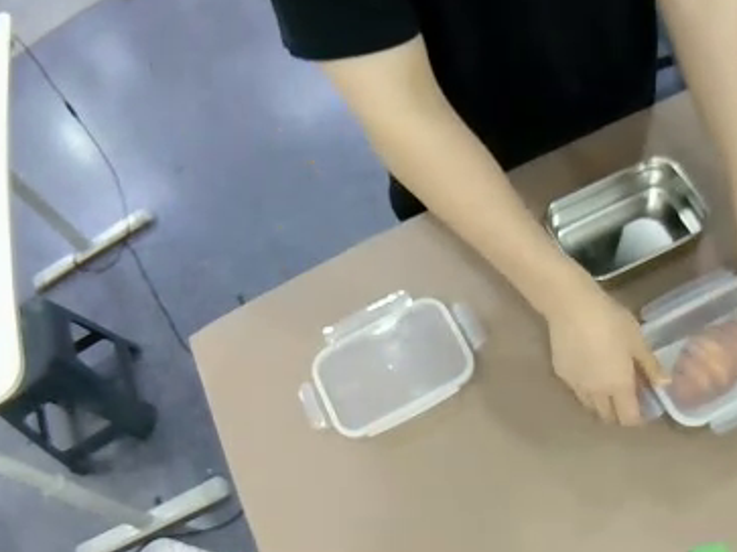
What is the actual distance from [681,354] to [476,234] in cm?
27.6

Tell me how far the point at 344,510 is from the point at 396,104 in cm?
45.4

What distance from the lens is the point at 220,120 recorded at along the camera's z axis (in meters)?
2.56

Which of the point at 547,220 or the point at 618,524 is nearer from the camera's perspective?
the point at 618,524

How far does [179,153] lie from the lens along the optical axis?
8.346 feet

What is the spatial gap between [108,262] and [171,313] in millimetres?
371

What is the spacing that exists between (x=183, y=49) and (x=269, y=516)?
7.995 feet

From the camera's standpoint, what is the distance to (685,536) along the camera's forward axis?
2.281 feet

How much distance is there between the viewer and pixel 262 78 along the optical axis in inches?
102.82

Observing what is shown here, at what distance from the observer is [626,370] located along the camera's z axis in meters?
0.71

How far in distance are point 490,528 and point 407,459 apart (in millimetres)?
127

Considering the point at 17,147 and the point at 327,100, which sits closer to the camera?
the point at 327,100

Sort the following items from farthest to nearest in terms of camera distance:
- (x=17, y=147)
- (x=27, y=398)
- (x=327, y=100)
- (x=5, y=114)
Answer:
(x=17, y=147) → (x=327, y=100) → (x=27, y=398) → (x=5, y=114)

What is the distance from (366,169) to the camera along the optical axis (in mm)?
2248

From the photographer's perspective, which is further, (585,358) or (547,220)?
(547,220)

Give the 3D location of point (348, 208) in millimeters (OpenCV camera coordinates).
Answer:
(-63, -203, 2194)

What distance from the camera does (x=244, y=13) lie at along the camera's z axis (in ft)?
9.40

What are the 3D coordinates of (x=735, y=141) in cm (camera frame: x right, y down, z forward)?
(40.1, -16.0, 74.1)

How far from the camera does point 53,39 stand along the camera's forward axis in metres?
3.28

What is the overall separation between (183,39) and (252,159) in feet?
2.83

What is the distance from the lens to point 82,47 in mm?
3142

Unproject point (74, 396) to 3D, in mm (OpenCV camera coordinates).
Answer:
(-759, 287, 1771)

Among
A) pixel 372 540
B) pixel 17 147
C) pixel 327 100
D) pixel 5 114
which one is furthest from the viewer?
pixel 17 147
